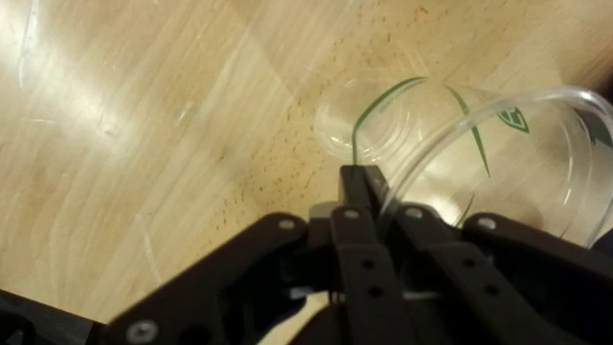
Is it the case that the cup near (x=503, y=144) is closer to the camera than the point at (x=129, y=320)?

Nope

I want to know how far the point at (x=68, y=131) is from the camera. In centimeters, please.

About 24.4 centimeters

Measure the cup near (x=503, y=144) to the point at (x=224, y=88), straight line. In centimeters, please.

About 16.7 centimeters

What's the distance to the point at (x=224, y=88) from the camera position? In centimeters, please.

About 23.7 centimeters

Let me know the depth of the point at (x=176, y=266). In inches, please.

About 11.6 inches

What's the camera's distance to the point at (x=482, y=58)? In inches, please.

About 9.4 inches

